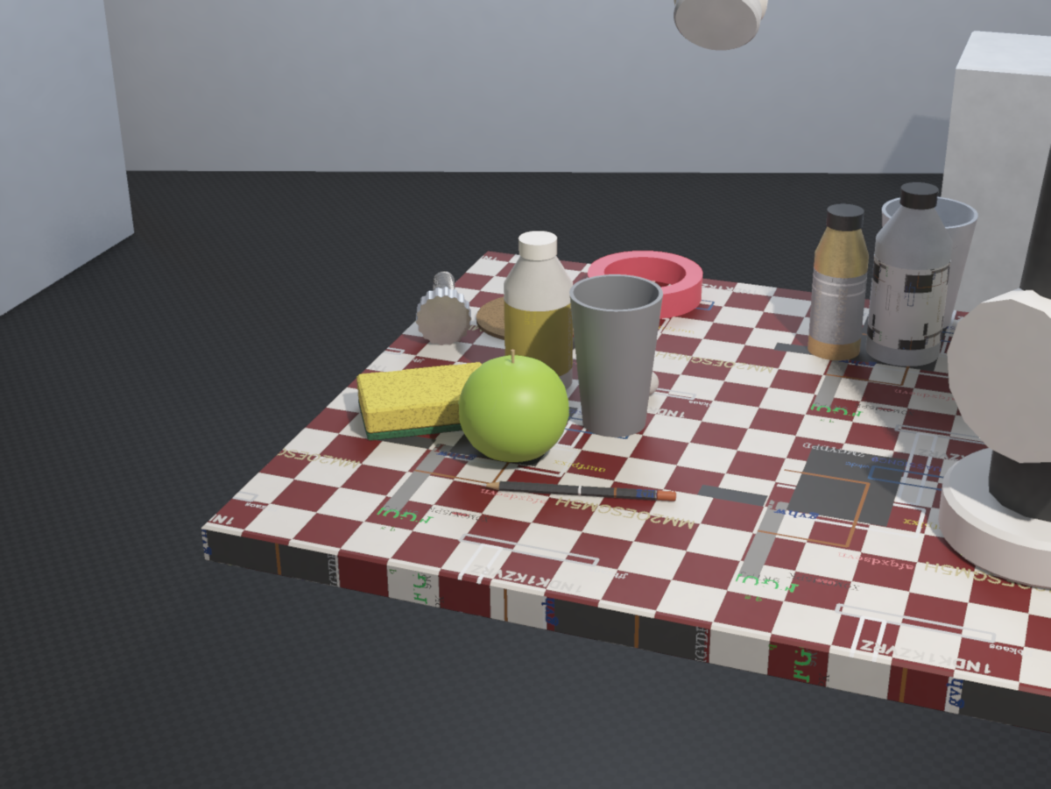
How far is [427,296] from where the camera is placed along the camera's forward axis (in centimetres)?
135.4

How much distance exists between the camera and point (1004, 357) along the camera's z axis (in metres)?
0.99

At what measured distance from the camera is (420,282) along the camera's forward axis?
3255 millimetres

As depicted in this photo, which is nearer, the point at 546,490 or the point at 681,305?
the point at 546,490

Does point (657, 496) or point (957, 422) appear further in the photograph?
point (957, 422)

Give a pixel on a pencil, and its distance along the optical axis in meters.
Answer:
(583, 491), 1.133 meters

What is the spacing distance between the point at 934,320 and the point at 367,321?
74.52 inches

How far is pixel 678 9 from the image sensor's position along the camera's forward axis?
113.4cm

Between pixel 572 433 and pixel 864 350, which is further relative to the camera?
pixel 864 350

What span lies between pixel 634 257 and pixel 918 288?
29.6cm

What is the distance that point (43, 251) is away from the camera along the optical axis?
3.22 m

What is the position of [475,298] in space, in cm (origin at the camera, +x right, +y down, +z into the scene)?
(-4.7, -8.9, 146.1)

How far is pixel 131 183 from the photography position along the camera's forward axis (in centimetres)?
383.1

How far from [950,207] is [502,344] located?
0.42m

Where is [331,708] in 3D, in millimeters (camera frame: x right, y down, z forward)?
(-248, 402, 2007)

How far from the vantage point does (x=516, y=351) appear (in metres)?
1.27

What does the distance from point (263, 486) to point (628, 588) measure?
29.5 cm

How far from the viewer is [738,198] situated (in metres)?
3.69
